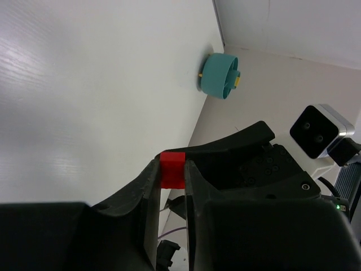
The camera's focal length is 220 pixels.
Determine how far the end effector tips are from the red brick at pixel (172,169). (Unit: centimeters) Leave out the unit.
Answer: 0.9
